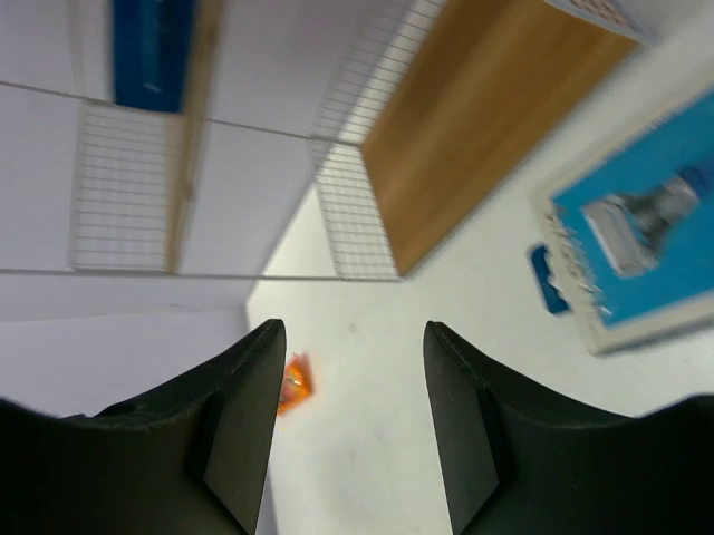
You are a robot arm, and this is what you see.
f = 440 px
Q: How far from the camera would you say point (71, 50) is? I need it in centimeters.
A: 38.3cm
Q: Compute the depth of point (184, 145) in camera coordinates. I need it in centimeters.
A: 24.6cm
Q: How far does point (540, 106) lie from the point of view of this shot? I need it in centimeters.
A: 31.6cm
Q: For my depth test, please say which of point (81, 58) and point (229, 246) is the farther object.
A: Point (229, 246)
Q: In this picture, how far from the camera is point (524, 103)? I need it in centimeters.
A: 32.8cm
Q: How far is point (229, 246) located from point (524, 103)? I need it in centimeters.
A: 63.0cm
